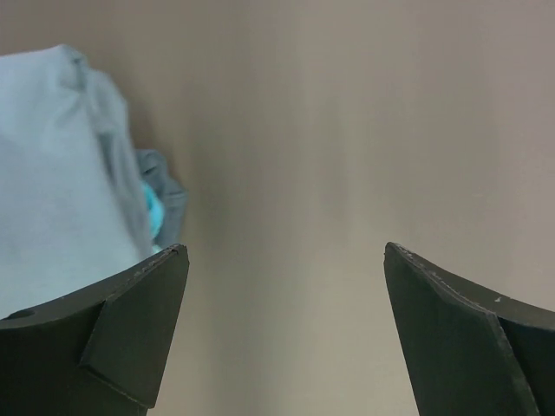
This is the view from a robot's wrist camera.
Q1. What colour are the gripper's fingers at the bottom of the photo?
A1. Black

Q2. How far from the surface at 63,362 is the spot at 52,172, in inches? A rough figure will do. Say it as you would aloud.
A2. Eight inches.

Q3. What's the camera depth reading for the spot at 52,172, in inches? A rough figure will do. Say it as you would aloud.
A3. Nine inches.

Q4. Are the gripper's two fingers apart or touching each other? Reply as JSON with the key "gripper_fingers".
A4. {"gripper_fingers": "apart"}

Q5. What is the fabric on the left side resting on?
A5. The fabric is resting on a plain beige-brown surface.

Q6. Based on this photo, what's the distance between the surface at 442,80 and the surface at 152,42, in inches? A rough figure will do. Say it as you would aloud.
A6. Twelve inches.

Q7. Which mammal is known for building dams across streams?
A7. The beaver

